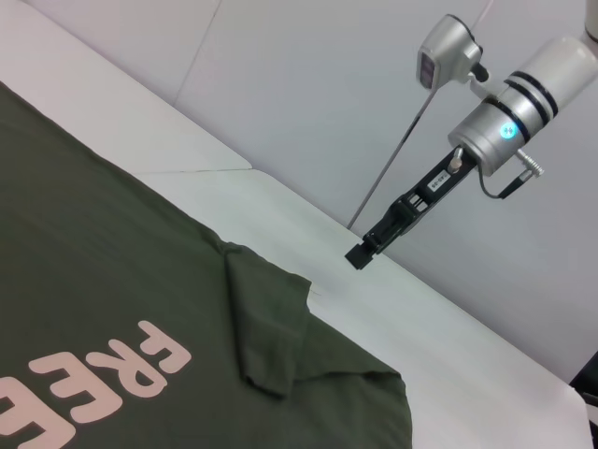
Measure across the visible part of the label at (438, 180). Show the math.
True span ≈ 2.1 cm
Edges: (430, 189), (447, 172)
Span in the image = √((447 - 430)² + (189 - 172)²) = 24 px
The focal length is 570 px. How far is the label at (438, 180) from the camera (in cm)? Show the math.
Depth = focal length · true span / span in the image = 570 · 2.1 / 24 = 49.9 cm
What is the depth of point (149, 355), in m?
0.385
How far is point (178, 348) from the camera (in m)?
0.408
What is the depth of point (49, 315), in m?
0.370
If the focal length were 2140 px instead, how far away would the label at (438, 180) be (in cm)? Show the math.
Depth = focal length · true span / span in the image = 2140 · 2.1 / 24 = 187.2 cm
